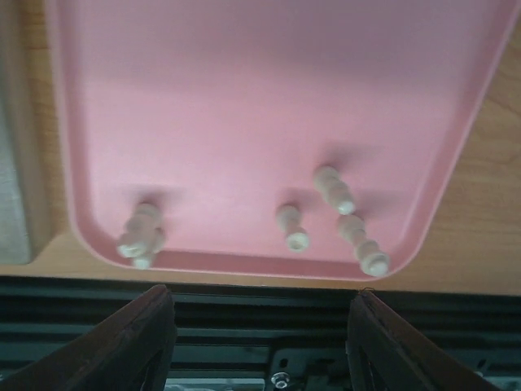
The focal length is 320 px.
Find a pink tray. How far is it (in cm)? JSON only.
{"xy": [203, 109], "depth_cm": 17.4}
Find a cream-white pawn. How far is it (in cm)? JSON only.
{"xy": [373, 260], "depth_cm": 17.4}
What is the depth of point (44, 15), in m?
0.15
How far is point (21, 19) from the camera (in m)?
0.15
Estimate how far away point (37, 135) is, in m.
0.17
